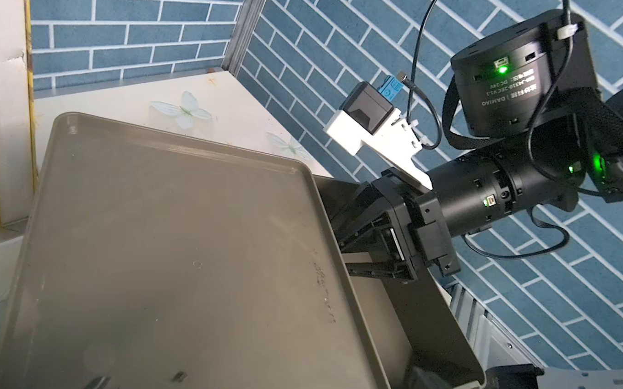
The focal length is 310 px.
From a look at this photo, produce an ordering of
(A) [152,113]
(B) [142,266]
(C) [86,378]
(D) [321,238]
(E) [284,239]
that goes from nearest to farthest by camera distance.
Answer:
(C) [86,378] → (B) [142,266] → (E) [284,239] → (D) [321,238] → (A) [152,113]

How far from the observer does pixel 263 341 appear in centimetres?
17.3

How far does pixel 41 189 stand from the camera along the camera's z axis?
0.145m

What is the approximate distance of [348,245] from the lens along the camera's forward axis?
269mm

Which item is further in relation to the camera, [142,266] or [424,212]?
[424,212]

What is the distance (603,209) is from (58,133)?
0.734 m

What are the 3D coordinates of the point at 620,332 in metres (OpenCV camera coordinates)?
(0.529, 0.227, 0.623)

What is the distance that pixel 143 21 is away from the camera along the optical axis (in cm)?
51.4

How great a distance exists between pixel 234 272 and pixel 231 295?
0.049 ft

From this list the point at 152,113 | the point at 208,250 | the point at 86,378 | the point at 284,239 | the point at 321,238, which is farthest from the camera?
the point at 152,113

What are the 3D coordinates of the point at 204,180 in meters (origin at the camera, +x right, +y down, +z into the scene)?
(-0.079, -0.009, 0.216)

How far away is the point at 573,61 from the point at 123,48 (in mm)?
602

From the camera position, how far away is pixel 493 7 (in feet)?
1.764

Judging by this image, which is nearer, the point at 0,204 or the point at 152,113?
the point at 0,204

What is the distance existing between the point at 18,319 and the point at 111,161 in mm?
100

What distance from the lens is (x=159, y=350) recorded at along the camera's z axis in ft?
0.458

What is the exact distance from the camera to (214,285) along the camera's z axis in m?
0.175

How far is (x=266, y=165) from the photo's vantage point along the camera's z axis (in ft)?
0.861

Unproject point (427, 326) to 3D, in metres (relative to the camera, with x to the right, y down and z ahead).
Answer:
(0.110, 0.122, 0.321)

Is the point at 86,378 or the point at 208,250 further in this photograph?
the point at 208,250

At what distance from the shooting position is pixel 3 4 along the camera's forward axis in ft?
0.571

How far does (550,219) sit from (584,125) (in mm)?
445

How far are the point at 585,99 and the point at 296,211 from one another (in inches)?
7.85
